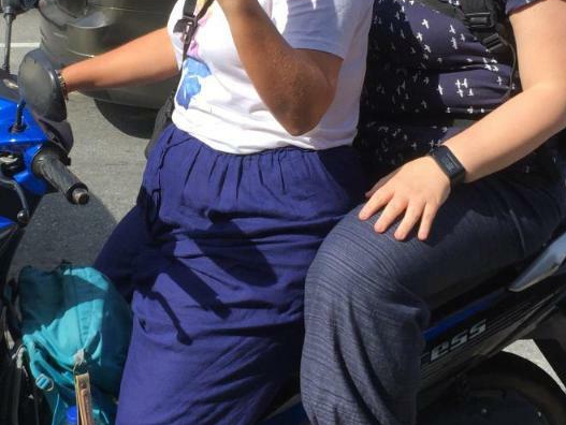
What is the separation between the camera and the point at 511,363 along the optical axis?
8.06 ft

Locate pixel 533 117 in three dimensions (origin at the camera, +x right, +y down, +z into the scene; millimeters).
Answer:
(431, -167, 1898)

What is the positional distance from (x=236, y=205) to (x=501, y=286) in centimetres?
63

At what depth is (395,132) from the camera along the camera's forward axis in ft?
6.90

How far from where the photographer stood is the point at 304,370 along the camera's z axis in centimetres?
195

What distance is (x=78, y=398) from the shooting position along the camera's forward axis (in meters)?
1.93

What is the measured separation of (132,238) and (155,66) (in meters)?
0.38

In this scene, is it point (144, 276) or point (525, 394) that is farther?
point (525, 394)

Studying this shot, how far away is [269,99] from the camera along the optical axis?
1.68 meters

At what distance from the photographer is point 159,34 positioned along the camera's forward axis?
228 cm

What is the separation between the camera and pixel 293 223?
6.34 feet

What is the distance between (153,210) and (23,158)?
1.05 feet

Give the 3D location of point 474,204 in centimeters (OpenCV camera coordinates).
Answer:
(35, -2, 202)

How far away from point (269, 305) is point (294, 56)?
20.1 inches

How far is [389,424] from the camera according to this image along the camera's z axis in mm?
1991

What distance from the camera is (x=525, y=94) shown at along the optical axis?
6.27 ft

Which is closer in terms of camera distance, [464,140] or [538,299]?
[464,140]

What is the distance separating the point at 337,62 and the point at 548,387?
110 centimetres

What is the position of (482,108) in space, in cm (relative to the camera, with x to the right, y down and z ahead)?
(37, -20, 204)

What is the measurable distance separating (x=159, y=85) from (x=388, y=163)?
11.1 feet

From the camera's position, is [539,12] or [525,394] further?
[525,394]
